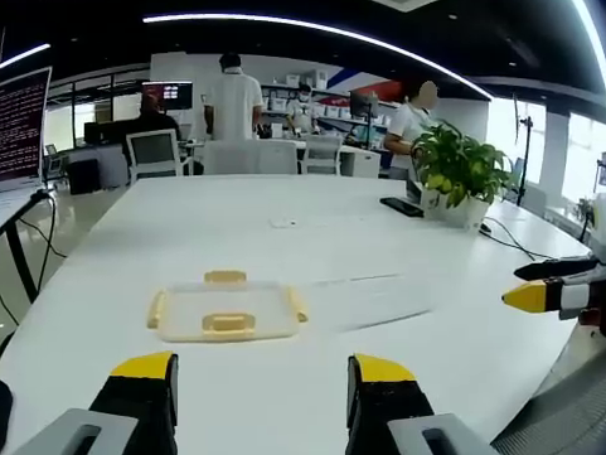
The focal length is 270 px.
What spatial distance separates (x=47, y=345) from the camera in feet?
0.612

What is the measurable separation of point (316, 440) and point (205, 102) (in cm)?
279.0

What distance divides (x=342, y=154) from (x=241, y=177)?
277.4 centimetres

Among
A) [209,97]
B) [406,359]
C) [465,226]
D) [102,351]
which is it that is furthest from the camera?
[209,97]

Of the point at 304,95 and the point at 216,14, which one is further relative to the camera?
the point at 304,95

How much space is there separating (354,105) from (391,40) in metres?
1.513

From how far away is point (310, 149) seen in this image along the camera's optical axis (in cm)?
324.4

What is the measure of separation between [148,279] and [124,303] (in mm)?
68

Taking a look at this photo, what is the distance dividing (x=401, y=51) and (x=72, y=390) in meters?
5.548

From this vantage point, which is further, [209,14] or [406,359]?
[209,14]

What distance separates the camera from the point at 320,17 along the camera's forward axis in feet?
10.903

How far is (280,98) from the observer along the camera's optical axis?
5.399 m

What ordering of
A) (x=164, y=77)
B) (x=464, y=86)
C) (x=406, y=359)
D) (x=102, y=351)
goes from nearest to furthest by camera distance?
(x=102, y=351), (x=406, y=359), (x=164, y=77), (x=464, y=86)

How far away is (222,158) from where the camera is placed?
114.5 centimetres

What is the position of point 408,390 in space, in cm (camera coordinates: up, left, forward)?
(-5.7, -4.0, 7.7)

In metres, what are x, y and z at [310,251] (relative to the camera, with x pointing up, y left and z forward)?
(-0.046, -0.015, 0.520)

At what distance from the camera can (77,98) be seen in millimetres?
3535

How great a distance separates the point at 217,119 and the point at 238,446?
262.4 cm

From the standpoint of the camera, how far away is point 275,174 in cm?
121.8

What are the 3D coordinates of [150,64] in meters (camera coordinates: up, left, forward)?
(3.461, 3.014, 4.123)

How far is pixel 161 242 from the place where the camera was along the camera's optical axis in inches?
19.10

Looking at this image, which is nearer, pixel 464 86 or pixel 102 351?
pixel 102 351

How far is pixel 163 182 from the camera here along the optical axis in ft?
3.173
